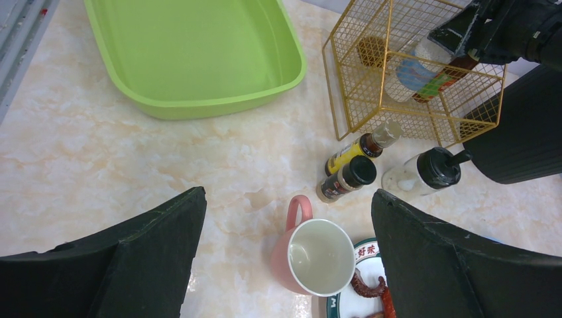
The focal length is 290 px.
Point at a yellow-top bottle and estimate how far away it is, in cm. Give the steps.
Position in the image: (368, 147)
Opposite edges: (357, 139), (368, 157)
Apparent size = sqrt((368 - 357)**2 + (157 - 139)**2) = 21 px
Actual size ~ 2.9 cm
Distance = focal length * actual size / apparent size = 290 * 2.9 / 21 = 40.0 cm
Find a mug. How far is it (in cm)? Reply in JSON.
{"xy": [313, 256], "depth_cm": 38.4}
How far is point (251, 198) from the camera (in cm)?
41.5
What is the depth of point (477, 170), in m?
0.61
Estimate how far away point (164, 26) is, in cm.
47.3
